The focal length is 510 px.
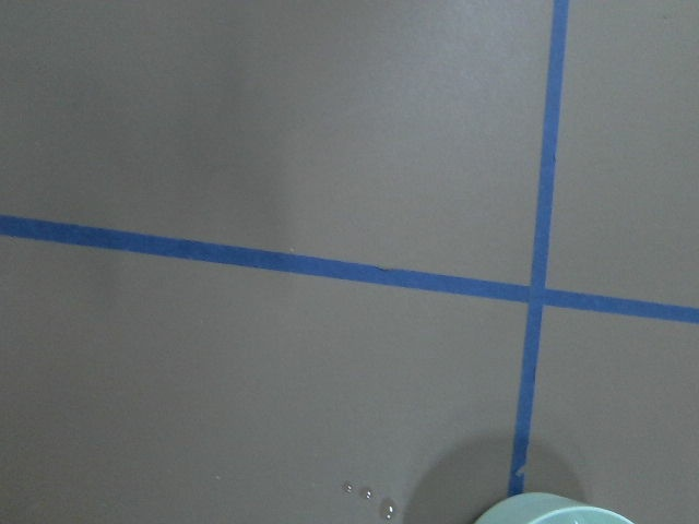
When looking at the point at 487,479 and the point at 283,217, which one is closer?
the point at 283,217

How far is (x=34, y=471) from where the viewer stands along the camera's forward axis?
0.839 feet

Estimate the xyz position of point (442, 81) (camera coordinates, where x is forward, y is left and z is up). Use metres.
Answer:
(0.293, -0.054, 0.106)

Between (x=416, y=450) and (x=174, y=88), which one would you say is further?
(x=416, y=450)

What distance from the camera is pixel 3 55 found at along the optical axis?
0.251 meters

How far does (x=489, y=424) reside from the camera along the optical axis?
0.300 metres

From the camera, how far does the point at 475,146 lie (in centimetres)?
29.7

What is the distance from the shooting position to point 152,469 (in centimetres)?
26.6

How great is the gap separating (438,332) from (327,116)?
13.8cm

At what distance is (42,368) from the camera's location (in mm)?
256

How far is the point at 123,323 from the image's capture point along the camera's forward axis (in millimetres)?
263

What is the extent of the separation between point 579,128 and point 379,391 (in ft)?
0.653

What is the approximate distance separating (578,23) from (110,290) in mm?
311

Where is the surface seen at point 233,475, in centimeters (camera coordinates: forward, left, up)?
(27.4, 6.3, -11.4)

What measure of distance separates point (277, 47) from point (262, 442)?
0.215 m

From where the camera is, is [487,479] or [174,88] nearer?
[174,88]

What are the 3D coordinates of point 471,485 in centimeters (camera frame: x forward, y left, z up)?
(29.8, -7.2, -13.0)

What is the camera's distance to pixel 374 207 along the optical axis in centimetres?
28.6

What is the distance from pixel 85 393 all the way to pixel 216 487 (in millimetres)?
84

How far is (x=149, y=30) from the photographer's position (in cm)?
26.4

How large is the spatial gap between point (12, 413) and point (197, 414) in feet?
0.296
